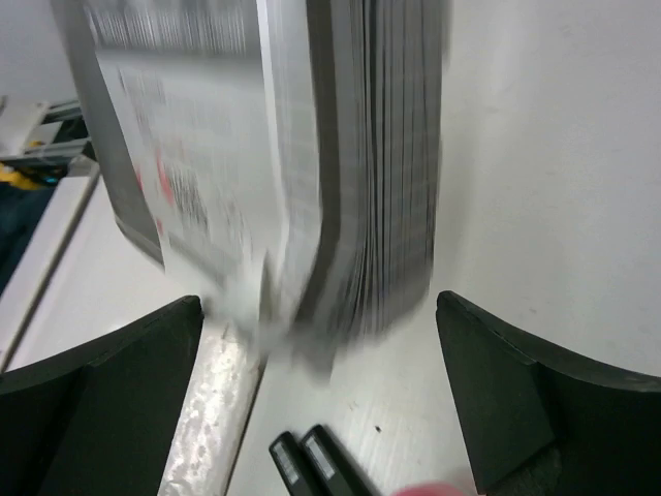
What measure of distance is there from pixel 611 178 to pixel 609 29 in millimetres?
140

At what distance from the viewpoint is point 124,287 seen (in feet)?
1.81

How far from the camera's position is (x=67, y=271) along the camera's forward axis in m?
0.67

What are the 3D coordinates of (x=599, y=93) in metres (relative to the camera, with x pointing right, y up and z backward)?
(0.211, 0.124, -0.318)

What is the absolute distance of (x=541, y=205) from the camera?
1.015 ft

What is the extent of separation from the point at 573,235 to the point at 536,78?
0.498 feet

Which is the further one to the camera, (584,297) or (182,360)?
(584,297)

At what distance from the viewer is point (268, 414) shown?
1.180ft

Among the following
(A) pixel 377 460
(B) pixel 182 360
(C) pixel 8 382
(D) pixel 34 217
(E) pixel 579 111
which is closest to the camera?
(C) pixel 8 382

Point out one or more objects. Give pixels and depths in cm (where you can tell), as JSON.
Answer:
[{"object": "blurred book", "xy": [341, 155]}, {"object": "desk", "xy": [537, 155], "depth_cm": 32.5}]

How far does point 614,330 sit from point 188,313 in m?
0.26

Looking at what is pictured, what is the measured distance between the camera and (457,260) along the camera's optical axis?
1.071 ft

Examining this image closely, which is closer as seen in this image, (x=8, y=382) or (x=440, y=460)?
(x=8, y=382)

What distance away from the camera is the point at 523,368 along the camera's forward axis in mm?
82

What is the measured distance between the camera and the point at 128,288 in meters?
0.54

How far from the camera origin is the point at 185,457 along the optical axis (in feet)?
1.26

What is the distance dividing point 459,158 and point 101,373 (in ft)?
1.10

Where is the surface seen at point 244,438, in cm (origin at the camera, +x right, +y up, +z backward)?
(-7.9, -16.9, -36.5)
